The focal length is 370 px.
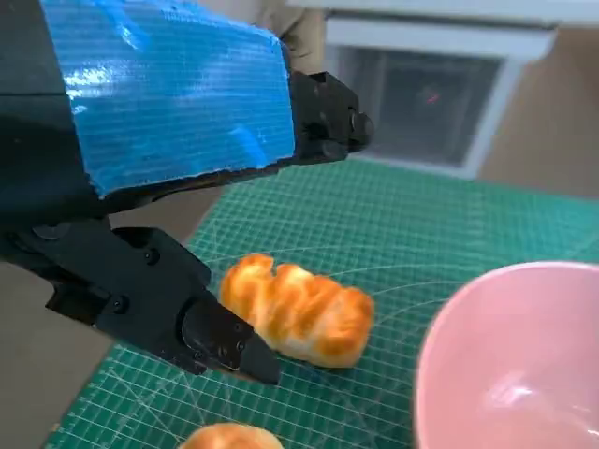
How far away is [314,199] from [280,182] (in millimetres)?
48

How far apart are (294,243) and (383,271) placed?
0.280ft

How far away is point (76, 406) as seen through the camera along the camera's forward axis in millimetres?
243

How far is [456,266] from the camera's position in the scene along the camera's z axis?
0.33m

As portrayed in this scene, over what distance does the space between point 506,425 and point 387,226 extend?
187mm

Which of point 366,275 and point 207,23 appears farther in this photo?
point 366,275

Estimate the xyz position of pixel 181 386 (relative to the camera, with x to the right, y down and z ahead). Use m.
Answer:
(-0.081, 0.111, 0.252)

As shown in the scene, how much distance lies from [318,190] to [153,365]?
234 mm

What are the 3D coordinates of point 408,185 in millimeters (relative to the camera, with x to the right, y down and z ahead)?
(122, -46, 406)

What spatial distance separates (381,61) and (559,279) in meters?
0.90

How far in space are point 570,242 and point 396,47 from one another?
71.5 centimetres

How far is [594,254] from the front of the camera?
1.102ft

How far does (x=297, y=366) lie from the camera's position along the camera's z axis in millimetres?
263

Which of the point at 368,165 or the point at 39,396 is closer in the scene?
the point at 39,396

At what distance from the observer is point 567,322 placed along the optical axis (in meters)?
0.22

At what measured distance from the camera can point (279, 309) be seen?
0.816 feet

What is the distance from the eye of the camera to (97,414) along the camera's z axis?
23.9 cm

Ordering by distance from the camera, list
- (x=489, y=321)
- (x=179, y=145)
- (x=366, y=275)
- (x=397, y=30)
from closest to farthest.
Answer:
(x=179, y=145)
(x=489, y=321)
(x=366, y=275)
(x=397, y=30)

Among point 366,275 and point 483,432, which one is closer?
point 483,432

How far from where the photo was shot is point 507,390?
23.9 cm

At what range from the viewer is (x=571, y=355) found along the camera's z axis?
0.755ft

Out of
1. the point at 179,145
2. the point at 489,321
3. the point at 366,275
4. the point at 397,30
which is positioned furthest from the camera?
the point at 397,30

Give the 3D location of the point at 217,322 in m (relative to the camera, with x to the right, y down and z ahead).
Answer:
(-0.021, 0.025, 0.095)
